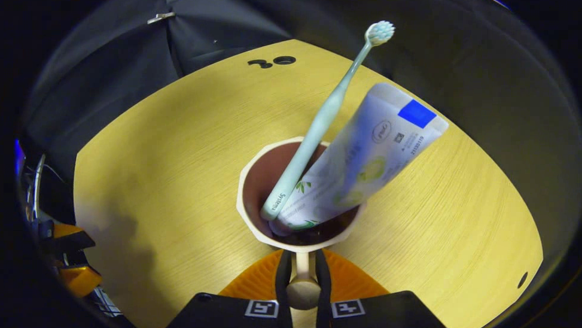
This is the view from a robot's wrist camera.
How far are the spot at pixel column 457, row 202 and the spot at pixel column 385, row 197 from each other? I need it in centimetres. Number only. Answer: 14.2
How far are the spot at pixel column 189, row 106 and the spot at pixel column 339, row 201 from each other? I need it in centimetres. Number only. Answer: 38.3
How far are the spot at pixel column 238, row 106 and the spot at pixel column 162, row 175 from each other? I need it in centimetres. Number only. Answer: 19.5
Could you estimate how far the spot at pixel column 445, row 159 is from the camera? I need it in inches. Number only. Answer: 10.1
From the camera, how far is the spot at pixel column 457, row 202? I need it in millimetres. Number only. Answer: 216
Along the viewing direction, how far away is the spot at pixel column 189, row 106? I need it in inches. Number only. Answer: 13.7
